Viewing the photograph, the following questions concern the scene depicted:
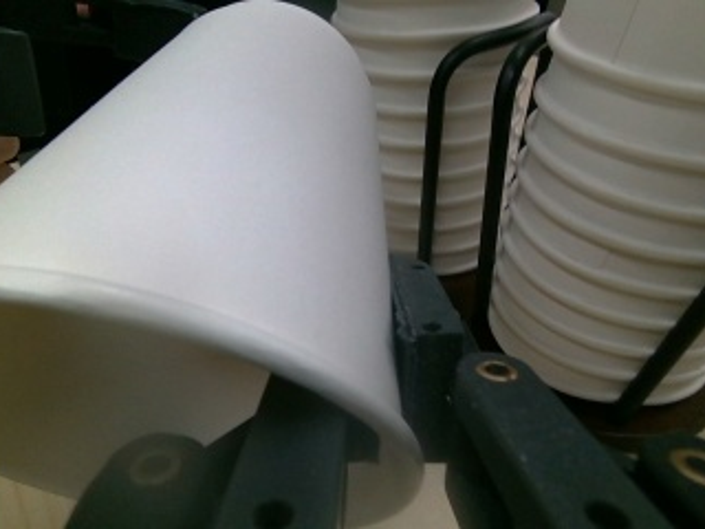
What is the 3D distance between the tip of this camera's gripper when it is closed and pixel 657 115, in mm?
86

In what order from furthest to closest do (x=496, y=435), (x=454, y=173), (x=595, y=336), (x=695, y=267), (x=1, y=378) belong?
1. (x=454, y=173)
2. (x=595, y=336)
3. (x=695, y=267)
4. (x=1, y=378)
5. (x=496, y=435)

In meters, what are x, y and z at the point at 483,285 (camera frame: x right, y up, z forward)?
(0.056, -0.009, 0.208)

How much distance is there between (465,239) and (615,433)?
4.02 inches

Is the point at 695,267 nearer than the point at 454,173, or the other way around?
the point at 695,267

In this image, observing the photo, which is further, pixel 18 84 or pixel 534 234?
pixel 534 234

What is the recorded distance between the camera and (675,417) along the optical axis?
0.182 meters

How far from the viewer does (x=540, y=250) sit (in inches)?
6.61

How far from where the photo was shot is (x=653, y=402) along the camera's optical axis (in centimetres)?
18.0

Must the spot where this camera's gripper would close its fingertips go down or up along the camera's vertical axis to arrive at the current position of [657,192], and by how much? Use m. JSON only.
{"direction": "up", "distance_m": 0.026}

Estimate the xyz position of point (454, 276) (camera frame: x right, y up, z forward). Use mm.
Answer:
(52, -6, 248)

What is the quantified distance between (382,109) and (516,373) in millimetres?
155

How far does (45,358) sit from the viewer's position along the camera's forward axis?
89mm

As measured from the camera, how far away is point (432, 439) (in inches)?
2.84

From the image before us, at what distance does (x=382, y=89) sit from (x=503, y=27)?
49mm

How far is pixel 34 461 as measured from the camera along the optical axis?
0.088m

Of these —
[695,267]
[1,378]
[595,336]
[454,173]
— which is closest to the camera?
[1,378]

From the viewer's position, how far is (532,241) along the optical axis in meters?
0.171

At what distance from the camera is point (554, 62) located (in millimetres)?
148

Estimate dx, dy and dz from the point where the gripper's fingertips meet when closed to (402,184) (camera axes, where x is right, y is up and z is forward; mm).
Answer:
(18, 43, 106)

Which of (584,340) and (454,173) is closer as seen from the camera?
(584,340)

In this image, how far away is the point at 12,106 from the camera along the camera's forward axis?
102 millimetres

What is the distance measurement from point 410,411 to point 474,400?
13 millimetres

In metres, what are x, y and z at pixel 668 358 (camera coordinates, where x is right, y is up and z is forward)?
(0.100, -0.030, 0.155)

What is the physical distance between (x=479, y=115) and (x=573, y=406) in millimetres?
121

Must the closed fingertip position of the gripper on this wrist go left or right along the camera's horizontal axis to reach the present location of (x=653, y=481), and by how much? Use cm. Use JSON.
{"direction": "right", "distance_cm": 2.8}

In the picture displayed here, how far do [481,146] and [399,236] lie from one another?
5.8cm
